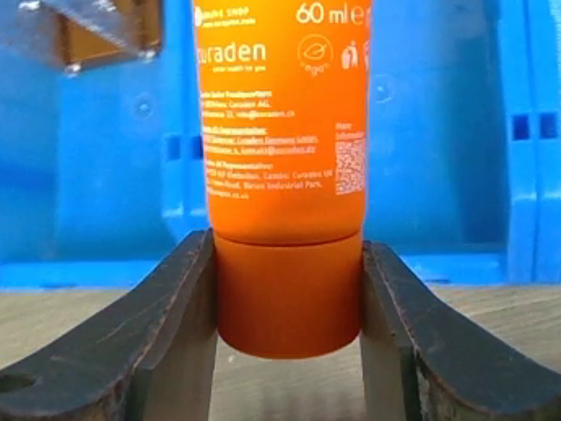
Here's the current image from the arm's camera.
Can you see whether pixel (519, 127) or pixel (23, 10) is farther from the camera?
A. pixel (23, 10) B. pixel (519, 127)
A. pixel (23, 10)
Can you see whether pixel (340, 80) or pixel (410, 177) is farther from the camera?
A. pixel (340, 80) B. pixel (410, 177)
B. pixel (410, 177)
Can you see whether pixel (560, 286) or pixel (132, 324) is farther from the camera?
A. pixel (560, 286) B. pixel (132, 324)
A. pixel (560, 286)
